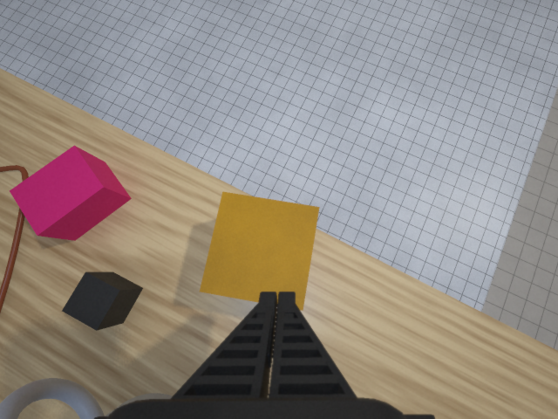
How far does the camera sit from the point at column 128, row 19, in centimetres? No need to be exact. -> 27
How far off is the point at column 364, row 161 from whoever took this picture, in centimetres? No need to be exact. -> 22
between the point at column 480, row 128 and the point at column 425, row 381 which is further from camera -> point at column 480, row 128
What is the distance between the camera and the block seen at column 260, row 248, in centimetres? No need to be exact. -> 16
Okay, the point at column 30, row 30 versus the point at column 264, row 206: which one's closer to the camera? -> point at column 264, row 206
